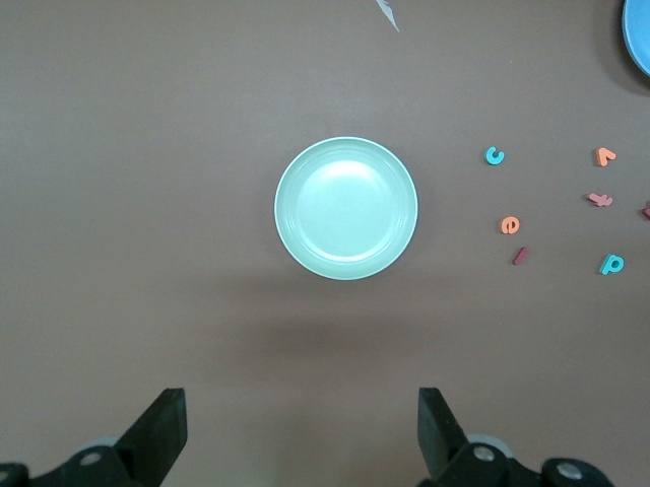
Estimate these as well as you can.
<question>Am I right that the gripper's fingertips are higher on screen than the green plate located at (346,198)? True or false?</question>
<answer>False.</answer>
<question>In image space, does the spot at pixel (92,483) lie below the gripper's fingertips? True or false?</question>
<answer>True.</answer>
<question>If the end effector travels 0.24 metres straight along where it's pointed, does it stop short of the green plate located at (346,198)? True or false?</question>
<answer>true</answer>
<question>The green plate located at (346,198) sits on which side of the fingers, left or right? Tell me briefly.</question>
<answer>Pretty sure it's right.</answer>
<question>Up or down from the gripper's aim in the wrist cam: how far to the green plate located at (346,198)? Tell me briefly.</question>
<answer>Moving 0.097 metres up aligns it.</answer>
